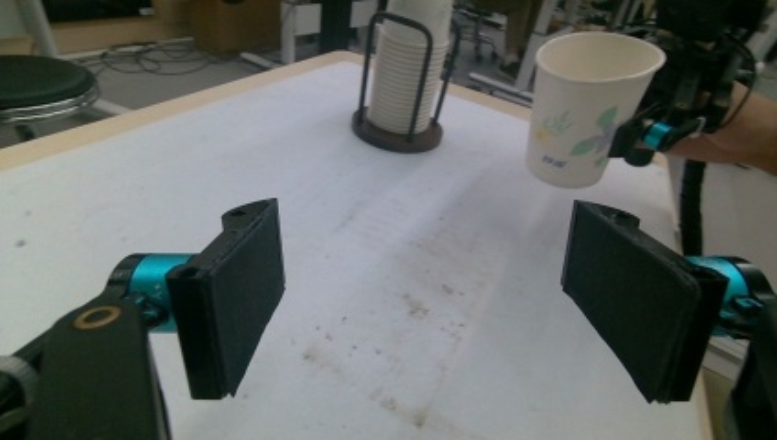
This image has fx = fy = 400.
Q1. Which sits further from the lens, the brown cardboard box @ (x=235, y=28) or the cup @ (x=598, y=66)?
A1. brown cardboard box

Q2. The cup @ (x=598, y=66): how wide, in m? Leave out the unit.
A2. 0.06

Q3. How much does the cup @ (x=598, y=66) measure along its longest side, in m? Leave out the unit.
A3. 0.10

